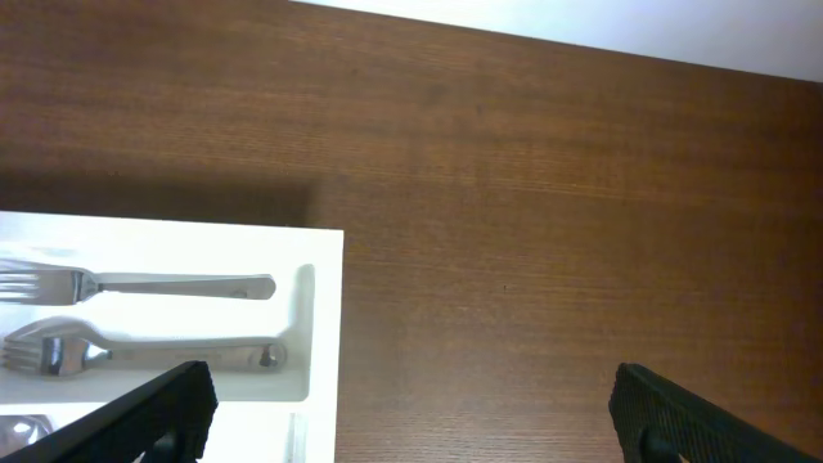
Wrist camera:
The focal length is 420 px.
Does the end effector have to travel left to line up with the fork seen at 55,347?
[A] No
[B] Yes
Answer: [B] Yes
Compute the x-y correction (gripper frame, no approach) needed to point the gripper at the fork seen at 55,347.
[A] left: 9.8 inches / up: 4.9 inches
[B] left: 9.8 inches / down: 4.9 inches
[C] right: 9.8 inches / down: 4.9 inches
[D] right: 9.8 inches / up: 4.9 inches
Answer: [B] left: 9.8 inches / down: 4.9 inches
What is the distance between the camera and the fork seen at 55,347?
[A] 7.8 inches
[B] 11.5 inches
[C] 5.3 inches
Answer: [B] 11.5 inches
